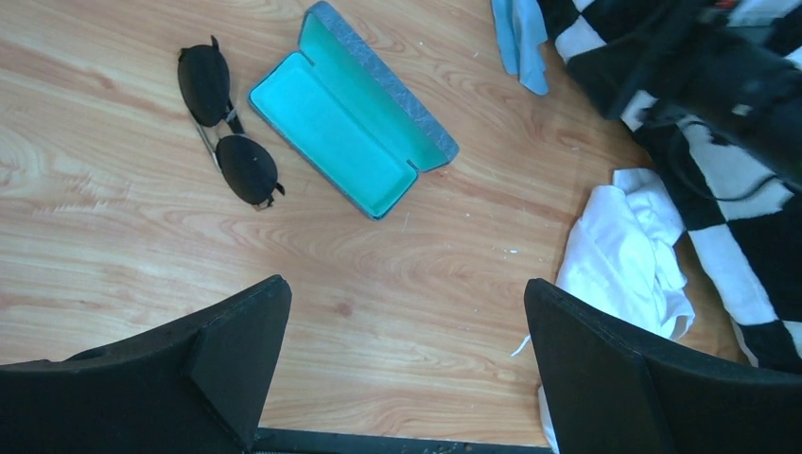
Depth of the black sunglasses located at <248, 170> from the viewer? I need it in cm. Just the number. 33.2
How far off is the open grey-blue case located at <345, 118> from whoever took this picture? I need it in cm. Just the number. 38.8
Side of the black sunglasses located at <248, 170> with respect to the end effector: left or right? left
